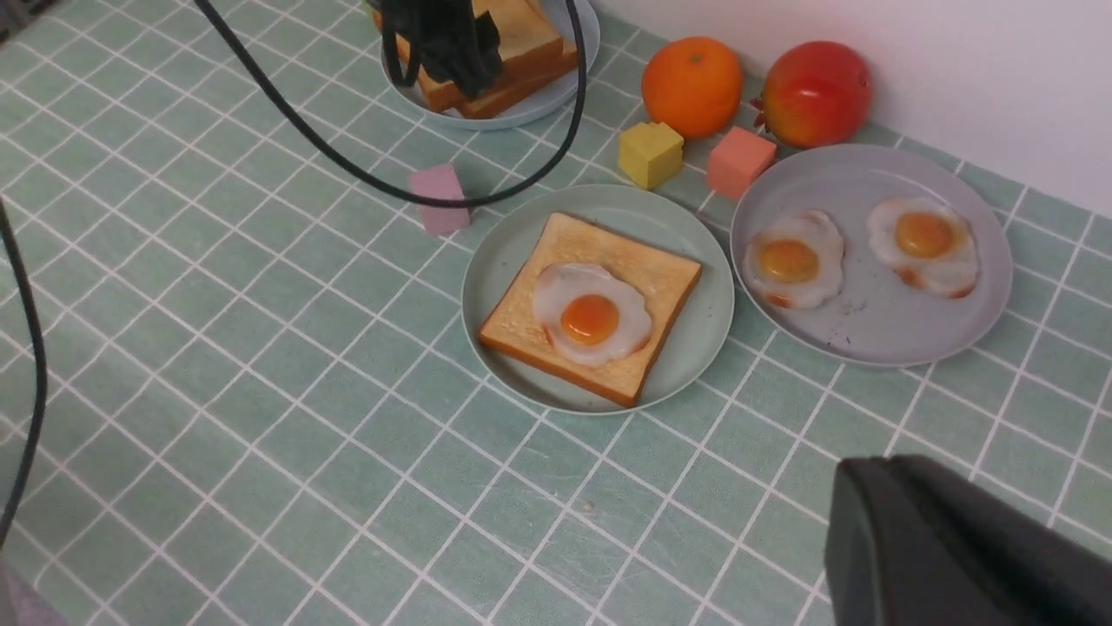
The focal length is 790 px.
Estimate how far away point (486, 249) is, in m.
0.57
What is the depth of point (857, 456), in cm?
48.7
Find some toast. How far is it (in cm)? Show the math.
Pixel: (662, 275)
Edge pixels: (518, 273), (666, 337)
Apparent size = sqrt((666 - 518)^2 + (337 - 273)^2) = 161 px
Actual size: about 11.3 cm
Depth = focal length * actual size / apparent size = 790 * 11.3 / 161 = 55.4 cm
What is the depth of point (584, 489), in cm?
48.7
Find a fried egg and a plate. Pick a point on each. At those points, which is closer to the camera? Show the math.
Fried egg: at (592, 318), depth: about 51.8 cm
Plate: at (631, 211), depth: about 58.4 cm
Depths: 51.8 < 58.4
Closer to the camera: fried egg
